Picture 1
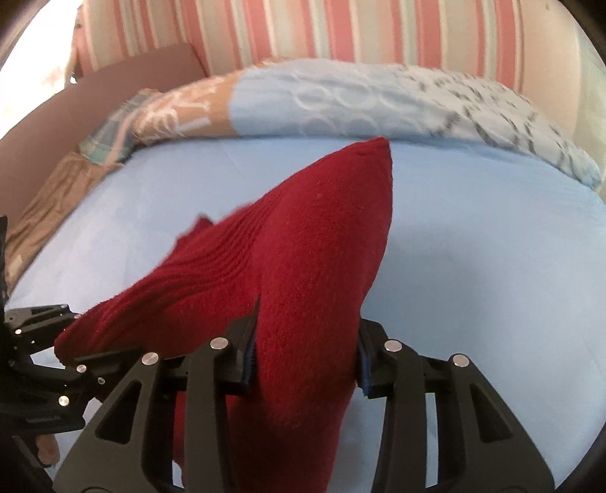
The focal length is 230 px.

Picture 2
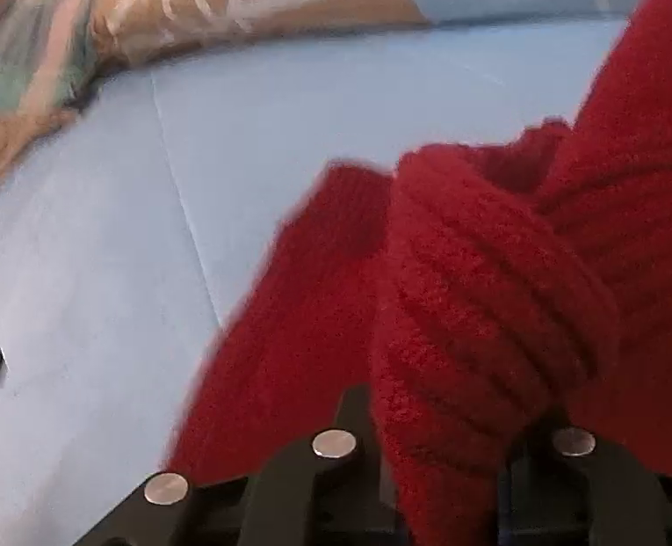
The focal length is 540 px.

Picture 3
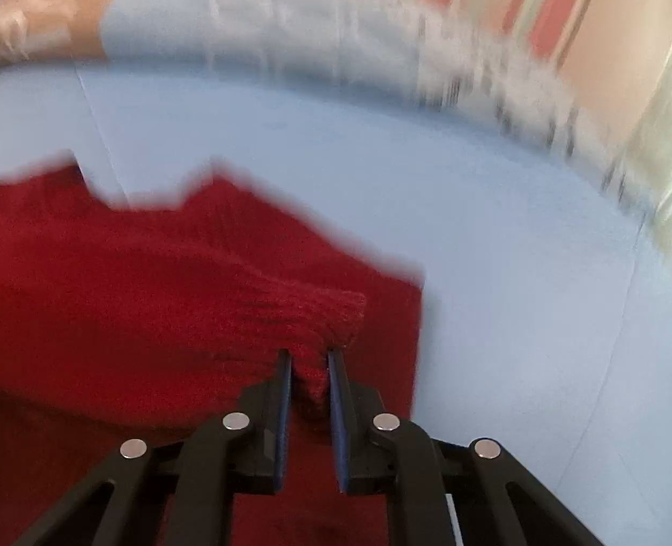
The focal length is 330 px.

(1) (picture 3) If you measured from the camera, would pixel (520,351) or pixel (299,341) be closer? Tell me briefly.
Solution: Looking at pixel (520,351) and pixel (299,341), what sits nearer the lens is pixel (299,341).
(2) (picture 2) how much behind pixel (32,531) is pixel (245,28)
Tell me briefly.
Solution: With pixel (32,531) set to zero depth, pixel (245,28) sits at 0.409 metres.
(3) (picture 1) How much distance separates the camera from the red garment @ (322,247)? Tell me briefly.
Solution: The red garment @ (322,247) lies at roughly 0.095 metres from the camera.
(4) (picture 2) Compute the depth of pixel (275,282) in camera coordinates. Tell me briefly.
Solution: From where the picture was taken, pixel (275,282) is about 0.266 metres away.
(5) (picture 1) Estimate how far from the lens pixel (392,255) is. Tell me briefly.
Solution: Along the camera's viewing axis, pixel (392,255) is 0.256 metres out.
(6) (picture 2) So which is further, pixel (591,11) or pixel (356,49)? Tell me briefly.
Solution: Of pixel (591,11) and pixel (356,49), the camera is farther from pixel (356,49).
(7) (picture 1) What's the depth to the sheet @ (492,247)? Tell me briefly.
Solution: The distance from the camera to the sheet @ (492,247) is 0.238 metres.
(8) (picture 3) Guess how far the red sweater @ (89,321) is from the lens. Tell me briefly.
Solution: From where the picture was taken, the red sweater @ (89,321) is about 0.127 metres away.
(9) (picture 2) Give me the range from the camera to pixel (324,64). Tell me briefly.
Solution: From where the picture was taken, pixel (324,64) is about 0.551 metres away.
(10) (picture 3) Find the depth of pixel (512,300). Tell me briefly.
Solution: The distance from the camera to pixel (512,300) is 0.257 metres.
